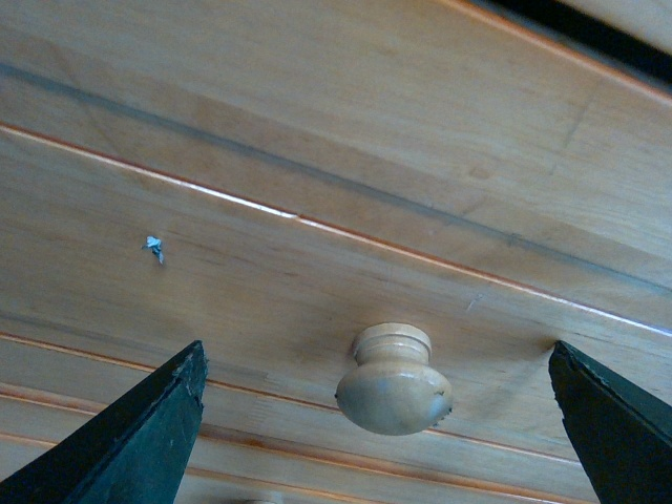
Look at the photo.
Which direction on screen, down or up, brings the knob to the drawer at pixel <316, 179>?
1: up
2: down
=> 1: up
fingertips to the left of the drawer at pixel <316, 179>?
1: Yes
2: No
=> 2: No
